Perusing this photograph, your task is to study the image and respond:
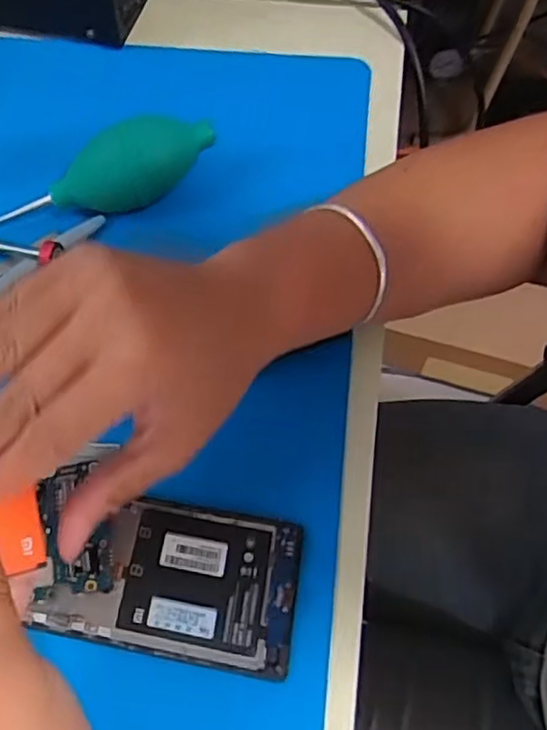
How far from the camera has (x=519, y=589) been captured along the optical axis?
19.19 inches

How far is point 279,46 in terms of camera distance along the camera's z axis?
1.734ft

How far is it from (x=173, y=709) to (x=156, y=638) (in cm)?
3.0

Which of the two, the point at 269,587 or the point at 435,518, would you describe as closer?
the point at 269,587

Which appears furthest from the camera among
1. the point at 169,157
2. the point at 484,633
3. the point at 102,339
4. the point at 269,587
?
the point at 484,633

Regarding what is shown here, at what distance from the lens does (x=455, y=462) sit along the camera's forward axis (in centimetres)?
54.1

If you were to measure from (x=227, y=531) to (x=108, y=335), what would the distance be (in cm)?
13.2

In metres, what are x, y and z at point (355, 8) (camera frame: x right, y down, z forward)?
(0.060, -0.276, 0.501)

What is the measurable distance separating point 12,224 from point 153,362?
22.3cm

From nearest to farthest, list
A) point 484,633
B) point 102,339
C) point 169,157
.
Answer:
point 102,339
point 169,157
point 484,633

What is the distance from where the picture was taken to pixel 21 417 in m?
0.22

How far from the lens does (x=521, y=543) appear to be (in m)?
0.50

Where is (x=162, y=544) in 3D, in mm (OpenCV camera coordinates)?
(-56, 85, 307)

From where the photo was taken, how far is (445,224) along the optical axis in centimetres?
35.5

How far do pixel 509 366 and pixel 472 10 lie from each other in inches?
21.93

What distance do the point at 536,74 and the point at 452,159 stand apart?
3.342 feet

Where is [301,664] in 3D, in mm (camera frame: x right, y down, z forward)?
(10, 134, 299)

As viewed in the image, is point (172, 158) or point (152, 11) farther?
point (152, 11)

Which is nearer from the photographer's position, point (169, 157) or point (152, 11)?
point (169, 157)

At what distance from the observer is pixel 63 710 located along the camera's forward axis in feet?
0.66

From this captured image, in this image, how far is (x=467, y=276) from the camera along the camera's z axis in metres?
0.37

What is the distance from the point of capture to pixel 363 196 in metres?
0.34

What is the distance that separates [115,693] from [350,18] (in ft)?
1.61
